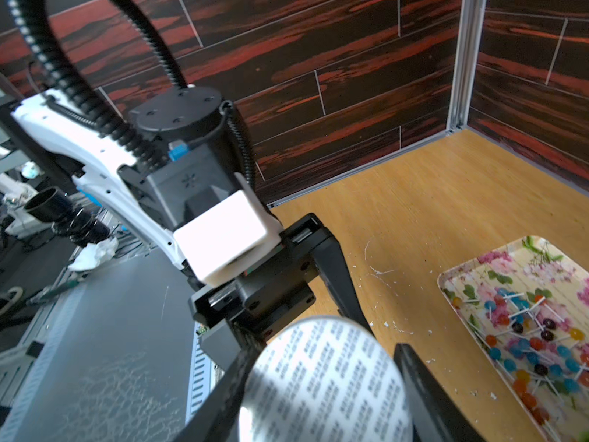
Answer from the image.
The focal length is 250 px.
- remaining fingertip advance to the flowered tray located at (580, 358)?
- 6.2 inches
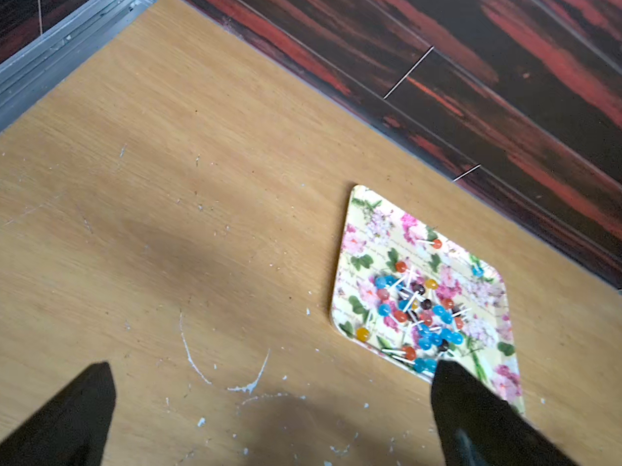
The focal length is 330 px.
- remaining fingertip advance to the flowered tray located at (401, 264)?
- 11.7 inches
